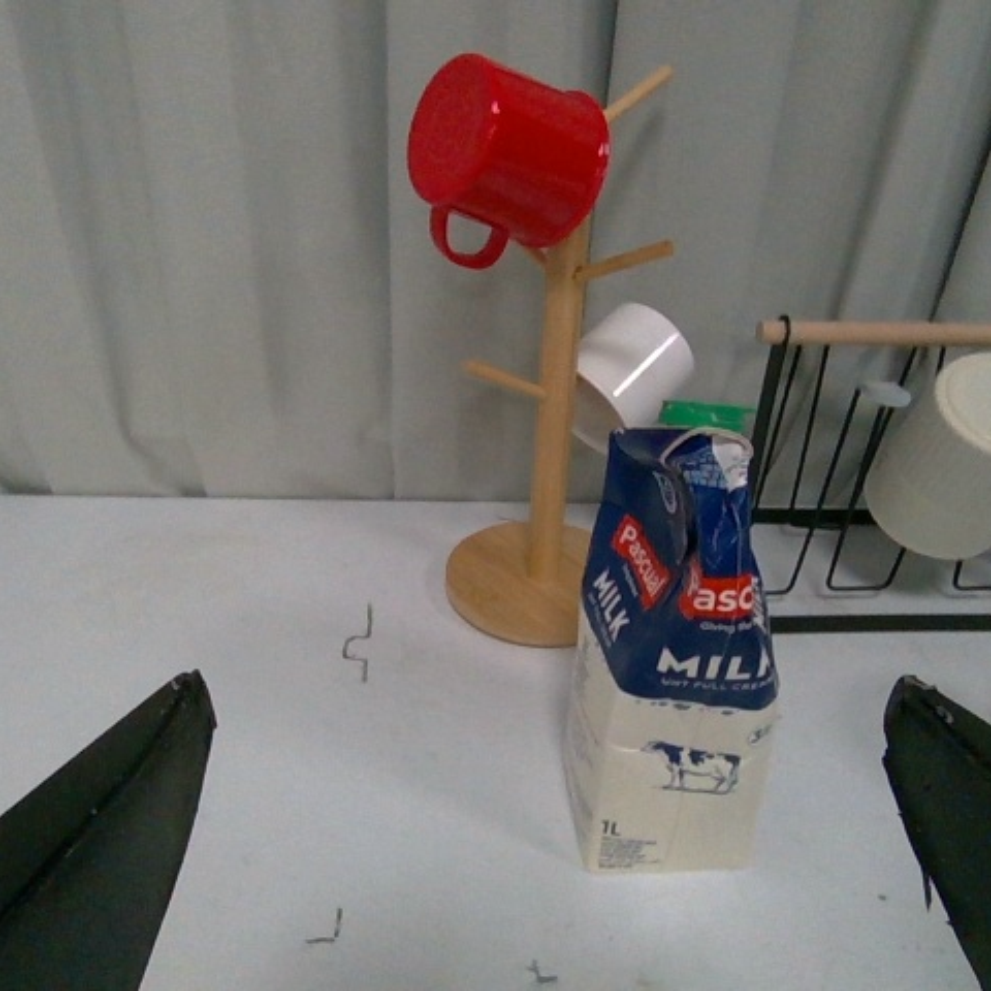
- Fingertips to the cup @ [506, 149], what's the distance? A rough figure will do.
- 30 centimeters
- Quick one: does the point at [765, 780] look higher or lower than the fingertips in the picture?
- lower
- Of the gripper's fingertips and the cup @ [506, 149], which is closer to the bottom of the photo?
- the gripper's fingertips
